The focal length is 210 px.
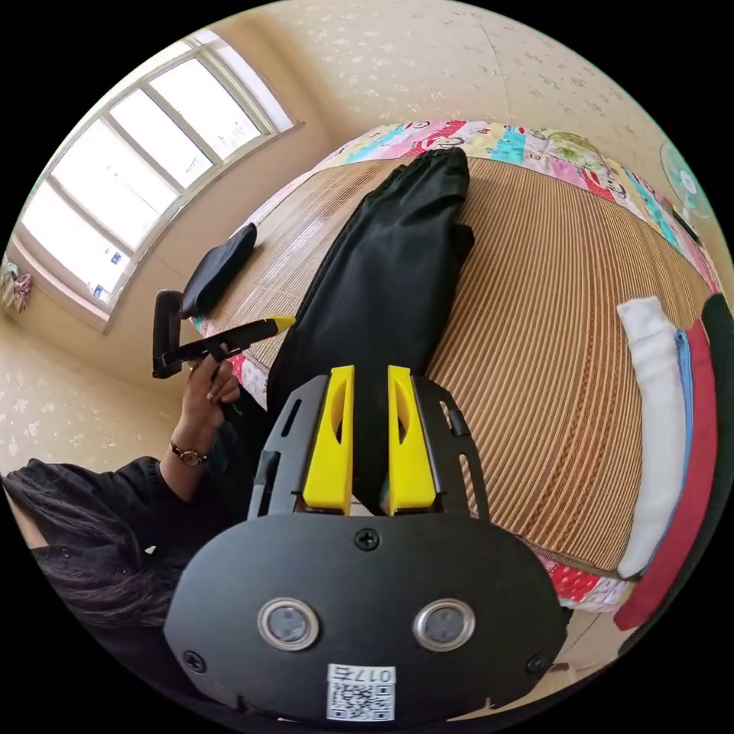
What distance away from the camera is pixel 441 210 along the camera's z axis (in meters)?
0.289

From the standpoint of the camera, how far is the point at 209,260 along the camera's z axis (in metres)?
0.589

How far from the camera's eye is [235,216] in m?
0.994

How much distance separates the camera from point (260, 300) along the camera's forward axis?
0.440 m

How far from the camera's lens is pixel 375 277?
11.44 inches

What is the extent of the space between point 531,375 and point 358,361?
0.210m

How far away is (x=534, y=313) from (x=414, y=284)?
0.550ft

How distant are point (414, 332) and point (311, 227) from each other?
478 millimetres

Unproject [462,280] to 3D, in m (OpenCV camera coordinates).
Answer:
(0.139, -0.137, 0.278)

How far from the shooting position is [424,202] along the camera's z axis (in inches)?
11.92

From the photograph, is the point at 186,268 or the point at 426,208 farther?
the point at 186,268

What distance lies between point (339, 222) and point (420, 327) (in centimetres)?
40.7

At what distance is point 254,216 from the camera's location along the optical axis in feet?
2.397

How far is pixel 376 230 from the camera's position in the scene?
339 mm

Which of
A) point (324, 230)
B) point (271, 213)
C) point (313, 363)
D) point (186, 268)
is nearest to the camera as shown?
point (313, 363)

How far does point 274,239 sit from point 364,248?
16.50 inches

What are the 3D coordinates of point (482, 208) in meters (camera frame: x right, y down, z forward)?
(0.235, -0.338, 0.323)

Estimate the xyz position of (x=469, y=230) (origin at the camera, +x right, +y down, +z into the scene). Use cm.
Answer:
(16.0, -22.6, 27.2)

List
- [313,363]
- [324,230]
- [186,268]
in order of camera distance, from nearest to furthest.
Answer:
[313,363]
[324,230]
[186,268]

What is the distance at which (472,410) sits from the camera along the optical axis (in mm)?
218

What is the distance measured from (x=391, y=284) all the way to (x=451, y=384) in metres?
0.154

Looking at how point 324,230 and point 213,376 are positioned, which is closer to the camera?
point 213,376

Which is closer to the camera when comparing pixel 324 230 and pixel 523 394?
pixel 523 394
